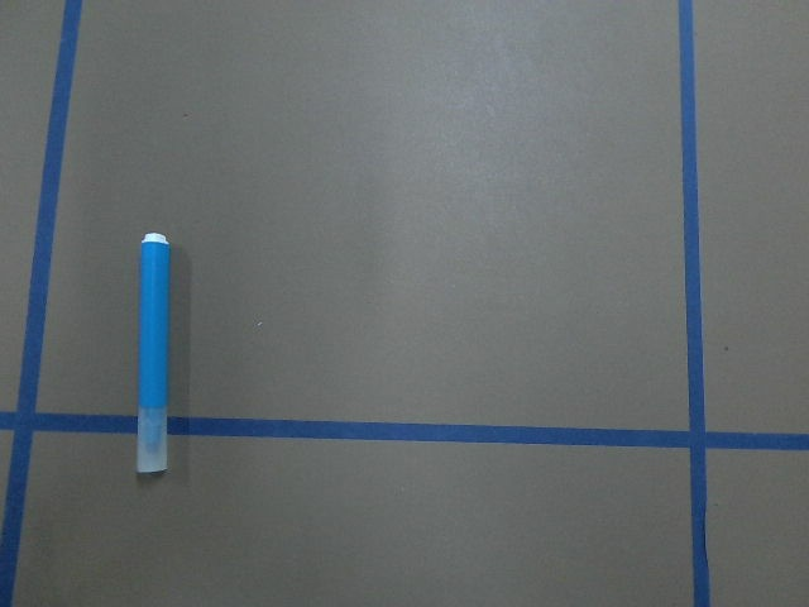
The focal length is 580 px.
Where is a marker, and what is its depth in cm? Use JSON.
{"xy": [156, 252], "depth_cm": 33.1}
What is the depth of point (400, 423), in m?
0.342
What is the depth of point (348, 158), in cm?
36.2
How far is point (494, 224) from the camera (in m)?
0.365
